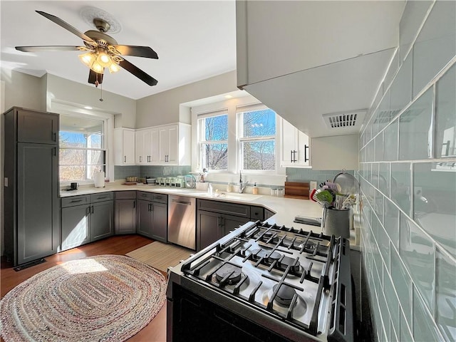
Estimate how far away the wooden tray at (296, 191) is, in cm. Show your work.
Endpoints: (284, 189), (309, 191)
Actual size ≈ 35.6 cm
Size in pixels = √((309 - 284)² + (191 - 189)²) = 25 px
Focal length ≈ 190 px
Distance from the camera = focal length · actual size / size in pixels = 190 · 35.6 / 25 = 270.6 cm
